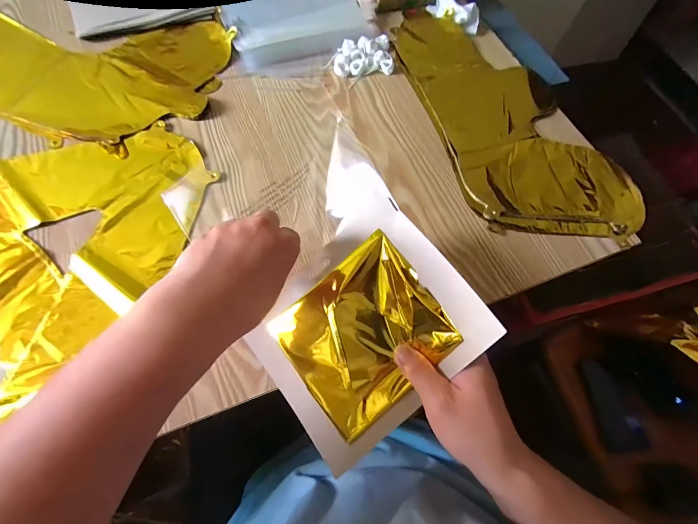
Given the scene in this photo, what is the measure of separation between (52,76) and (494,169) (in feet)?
1.996

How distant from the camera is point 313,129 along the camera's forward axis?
436 mm

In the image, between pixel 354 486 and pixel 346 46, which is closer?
pixel 354 486

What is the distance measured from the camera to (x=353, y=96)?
0.469m

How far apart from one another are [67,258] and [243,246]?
10.19 inches

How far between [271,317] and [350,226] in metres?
0.114

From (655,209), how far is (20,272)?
45.67 inches

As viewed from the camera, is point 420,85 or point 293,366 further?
point 420,85

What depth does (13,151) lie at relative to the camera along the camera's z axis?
396mm

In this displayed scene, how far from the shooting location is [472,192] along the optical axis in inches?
16.02

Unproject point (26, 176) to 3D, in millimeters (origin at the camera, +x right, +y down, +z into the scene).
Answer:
(-369, -97, 379)

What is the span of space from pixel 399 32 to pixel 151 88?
38.2 cm

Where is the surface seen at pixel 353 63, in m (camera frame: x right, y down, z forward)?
(0.006, -0.289, 0.482)

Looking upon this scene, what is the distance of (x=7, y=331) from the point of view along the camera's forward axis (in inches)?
12.16

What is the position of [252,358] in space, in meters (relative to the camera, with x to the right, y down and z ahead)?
(-0.090, 0.091, 0.311)

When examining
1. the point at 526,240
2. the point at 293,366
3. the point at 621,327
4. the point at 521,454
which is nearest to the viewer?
the point at 521,454

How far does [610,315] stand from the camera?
0.685m

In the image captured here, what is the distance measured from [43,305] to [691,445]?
107.0 cm

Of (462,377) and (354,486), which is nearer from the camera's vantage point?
(462,377)

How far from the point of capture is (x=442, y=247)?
1.225ft

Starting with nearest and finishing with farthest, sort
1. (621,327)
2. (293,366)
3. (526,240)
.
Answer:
(293,366), (526,240), (621,327)

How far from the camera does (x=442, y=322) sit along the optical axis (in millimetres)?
260

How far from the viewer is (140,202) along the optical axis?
377 millimetres
